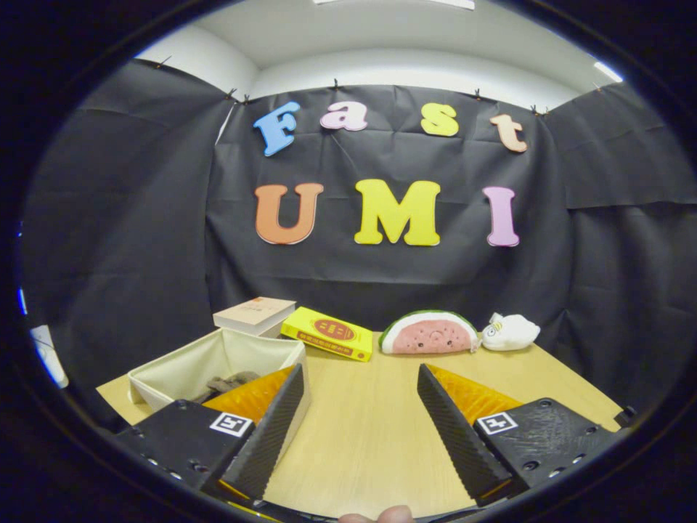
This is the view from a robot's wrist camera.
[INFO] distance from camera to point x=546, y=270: 78 cm.
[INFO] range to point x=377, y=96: 90 cm.
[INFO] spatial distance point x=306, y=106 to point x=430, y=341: 137 cm.
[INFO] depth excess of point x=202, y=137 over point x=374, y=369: 35 cm.
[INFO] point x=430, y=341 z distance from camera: 61 cm.
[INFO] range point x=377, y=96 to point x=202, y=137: 96 cm.
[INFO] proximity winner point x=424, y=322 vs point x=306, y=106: Point x=424, y=322.
